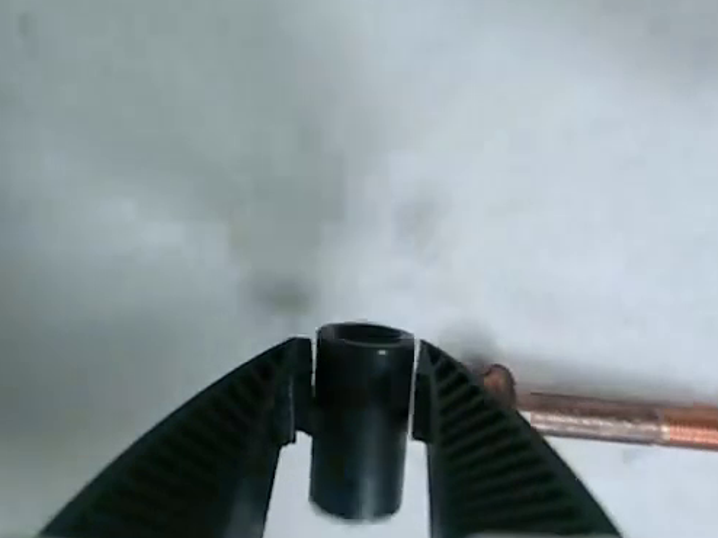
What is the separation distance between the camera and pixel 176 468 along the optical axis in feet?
0.312

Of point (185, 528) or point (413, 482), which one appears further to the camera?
point (413, 482)

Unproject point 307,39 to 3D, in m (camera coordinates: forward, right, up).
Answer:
(0.122, -0.010, 0.043)

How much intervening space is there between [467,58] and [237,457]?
81 millimetres

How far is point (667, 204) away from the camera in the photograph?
133 millimetres

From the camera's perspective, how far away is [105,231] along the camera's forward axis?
0.456ft

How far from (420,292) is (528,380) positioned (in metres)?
0.034

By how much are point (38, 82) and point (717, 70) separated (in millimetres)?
128

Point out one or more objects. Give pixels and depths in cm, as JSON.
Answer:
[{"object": "copper bolt", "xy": [634, 425], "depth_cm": 14.5}]

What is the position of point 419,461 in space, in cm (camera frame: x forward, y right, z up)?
(16.4, 1.5, -4.8)

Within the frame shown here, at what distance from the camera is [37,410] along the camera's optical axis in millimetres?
160

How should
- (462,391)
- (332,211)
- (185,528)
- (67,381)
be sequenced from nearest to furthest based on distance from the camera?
(185,528), (462,391), (332,211), (67,381)

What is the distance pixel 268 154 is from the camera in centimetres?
13.1

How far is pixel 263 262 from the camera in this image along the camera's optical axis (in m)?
0.141

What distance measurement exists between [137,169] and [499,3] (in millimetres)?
77

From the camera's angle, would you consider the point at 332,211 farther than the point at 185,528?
Yes

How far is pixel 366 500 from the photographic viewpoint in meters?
0.123

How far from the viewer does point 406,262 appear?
140 millimetres
